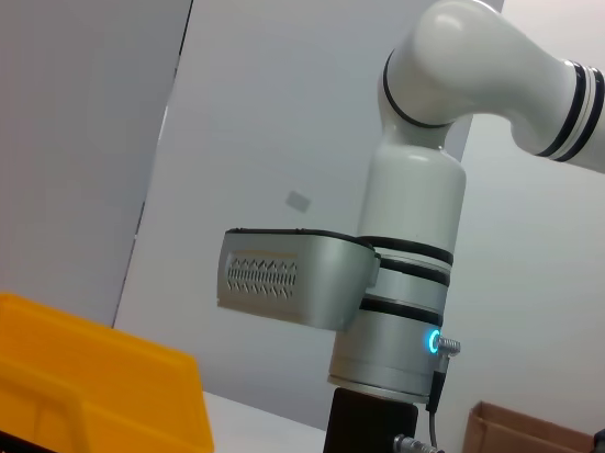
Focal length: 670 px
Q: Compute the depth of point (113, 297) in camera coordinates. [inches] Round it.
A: 35 inches from the camera.
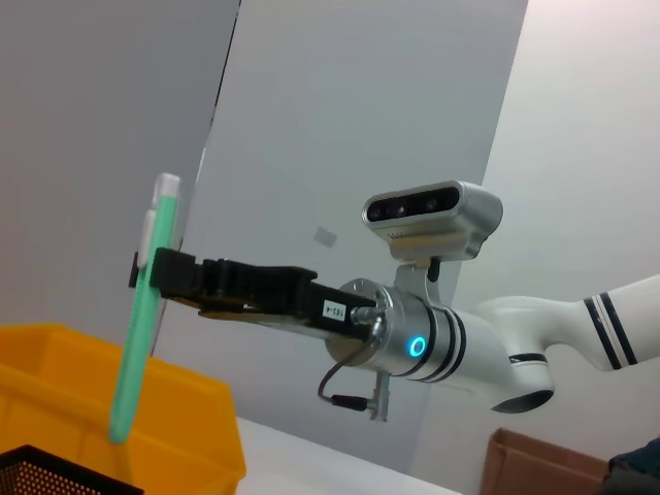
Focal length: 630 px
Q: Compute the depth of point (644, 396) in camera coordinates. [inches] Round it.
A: 104 inches from the camera.
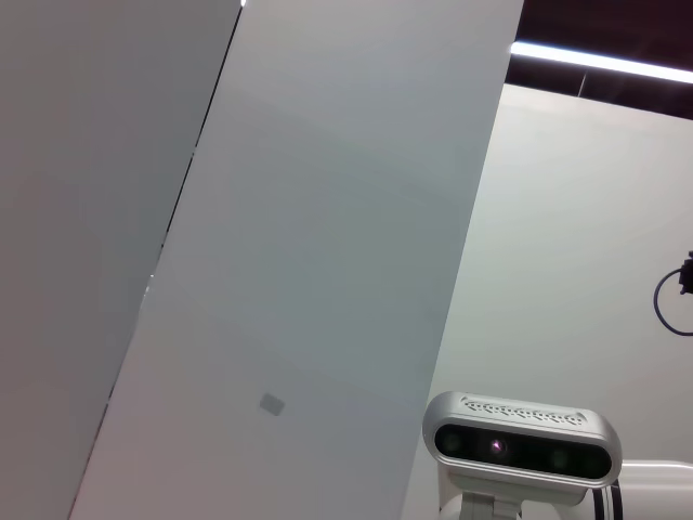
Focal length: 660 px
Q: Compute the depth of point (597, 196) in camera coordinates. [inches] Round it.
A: 115 inches from the camera.
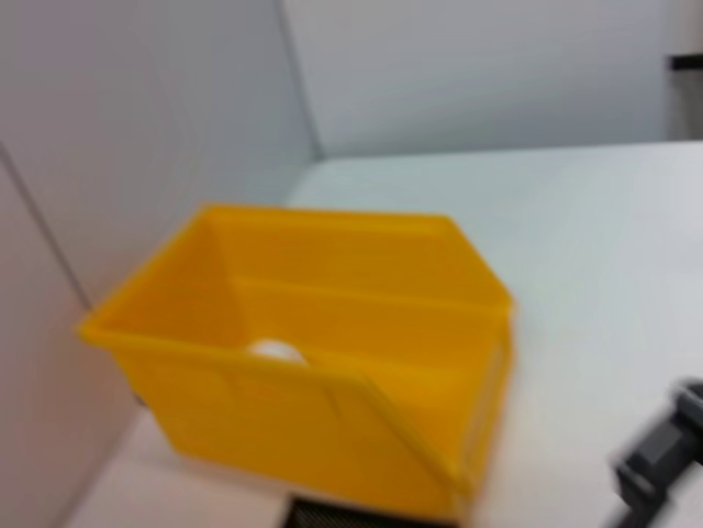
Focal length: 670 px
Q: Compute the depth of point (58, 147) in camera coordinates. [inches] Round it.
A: 16 inches from the camera.
